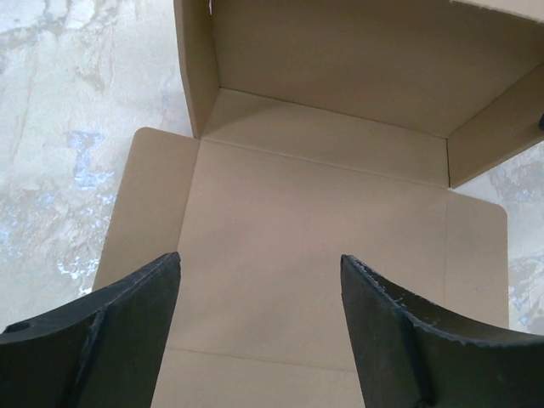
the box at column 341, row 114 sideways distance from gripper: 3.0 inches right
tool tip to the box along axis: 8.5 inches
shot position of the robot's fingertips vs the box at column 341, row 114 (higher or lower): lower
